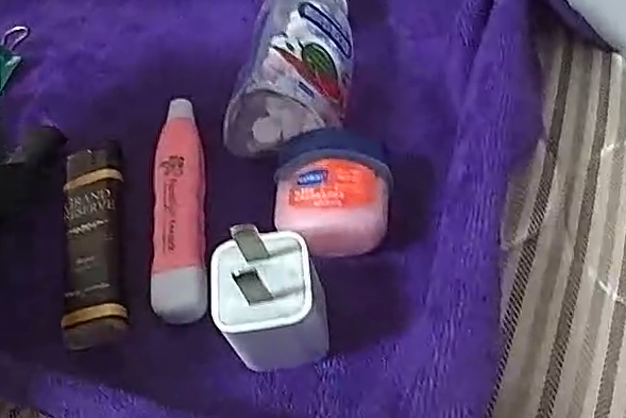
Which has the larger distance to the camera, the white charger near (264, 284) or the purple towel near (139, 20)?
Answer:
The purple towel
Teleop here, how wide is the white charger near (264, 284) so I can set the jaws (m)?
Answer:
0.029 m
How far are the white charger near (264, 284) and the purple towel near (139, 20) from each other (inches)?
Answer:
7.1 in
